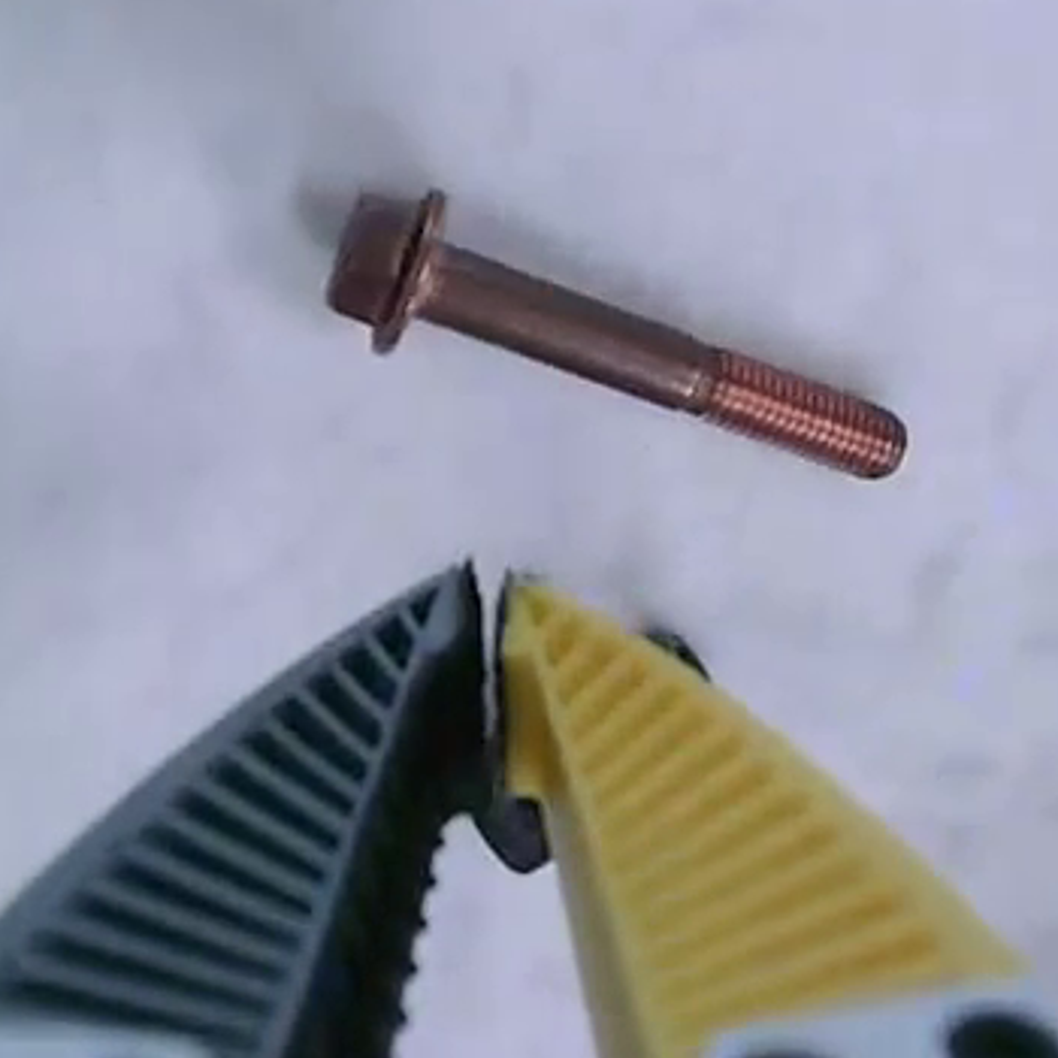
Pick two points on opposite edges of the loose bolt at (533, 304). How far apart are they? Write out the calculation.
Actual span: about 6.5 cm
Opposite edges: (338, 253), (817, 378)
Span in pixels = sqrt((817 - 338)^2 + (378 - 253)^2) = 495 px
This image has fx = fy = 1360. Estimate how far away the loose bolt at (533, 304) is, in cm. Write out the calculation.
Depth = focal length * actual span / span in pixels = 1360 * 6.5 / 495 = 17.9 cm
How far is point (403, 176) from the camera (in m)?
0.168
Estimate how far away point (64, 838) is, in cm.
19.4
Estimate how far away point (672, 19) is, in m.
0.165
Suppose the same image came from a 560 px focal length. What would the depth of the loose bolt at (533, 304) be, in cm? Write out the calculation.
Depth = focal length * actual span / span in pixels = 560 * 6.5 / 495 = 7.4 cm
